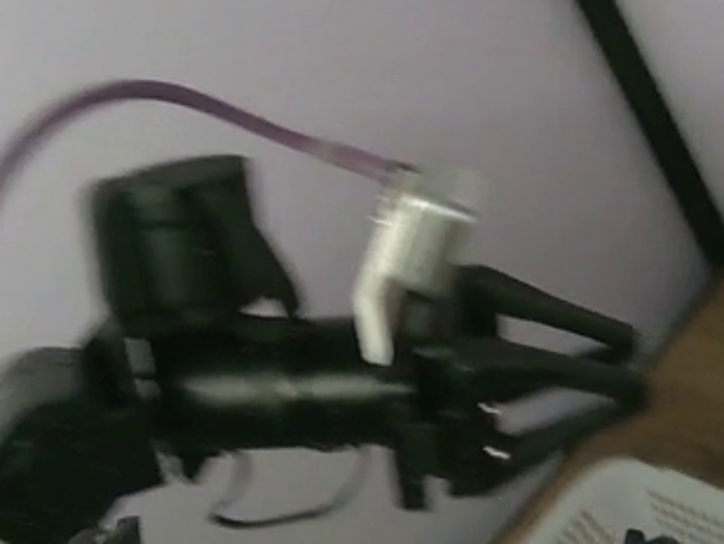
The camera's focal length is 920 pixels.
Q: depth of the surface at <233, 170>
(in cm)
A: 37.2
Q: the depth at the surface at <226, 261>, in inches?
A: 14.7
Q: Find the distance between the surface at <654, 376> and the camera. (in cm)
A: 93.5
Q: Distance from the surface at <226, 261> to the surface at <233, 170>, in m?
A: 0.037
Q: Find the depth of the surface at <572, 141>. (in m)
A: 0.941
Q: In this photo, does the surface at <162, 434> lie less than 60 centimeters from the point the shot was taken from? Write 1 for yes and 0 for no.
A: 1
